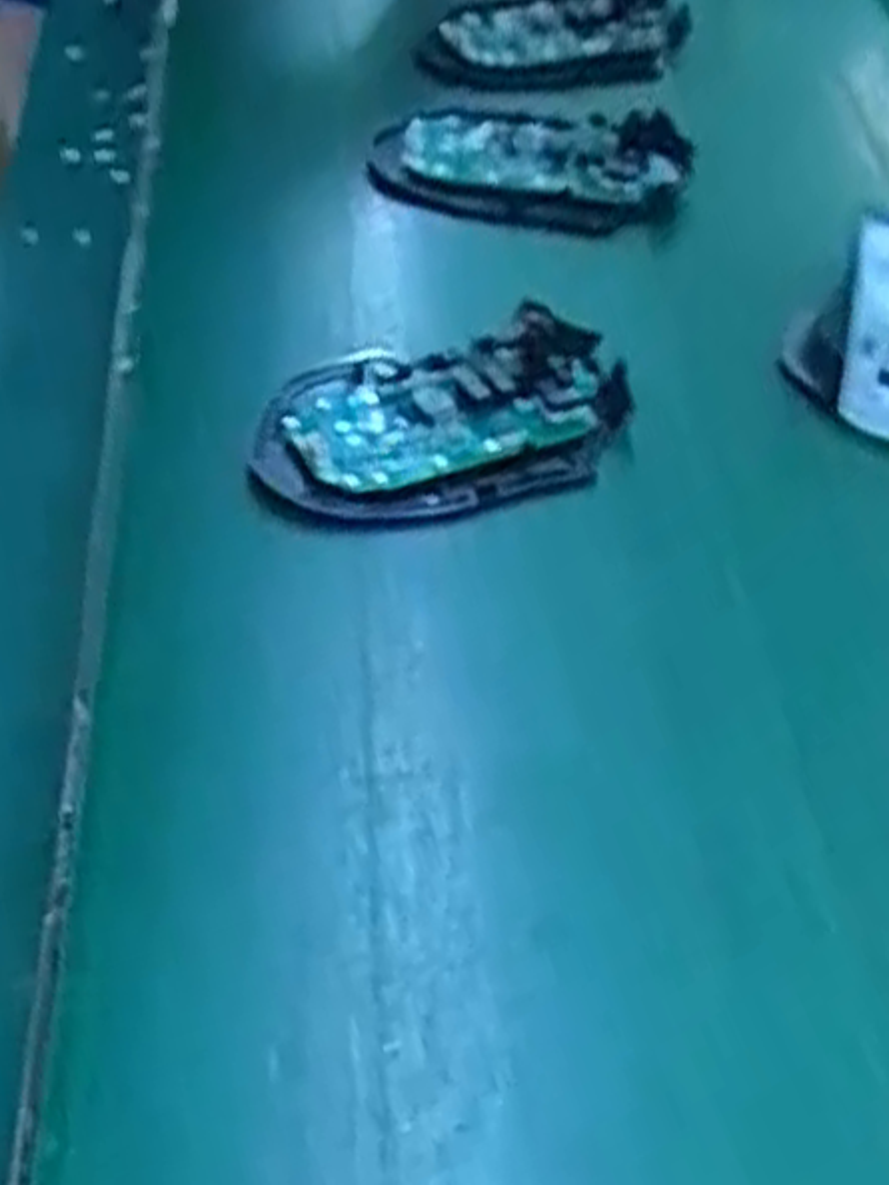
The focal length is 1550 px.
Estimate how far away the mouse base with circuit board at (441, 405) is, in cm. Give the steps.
Edges: (249, 470), (627, 376)
True size ≈ 11.5 cm
Size in pixels = √((627 − 249)² + (470 − 376)²) = 390 px
Depth = focal length × true size / size in pixels = 1550 × 11.5 / 390 = 45.7 cm
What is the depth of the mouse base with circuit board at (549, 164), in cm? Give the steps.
Edges: (365, 169), (691, 171)
True size ≈ 12.0 cm
Size in pixels = √((691 − 365)² + (171 − 169)²) = 326 px
Depth = focal length × true size / size in pixels = 1550 × 12.0 / 326 = 57.1 cm
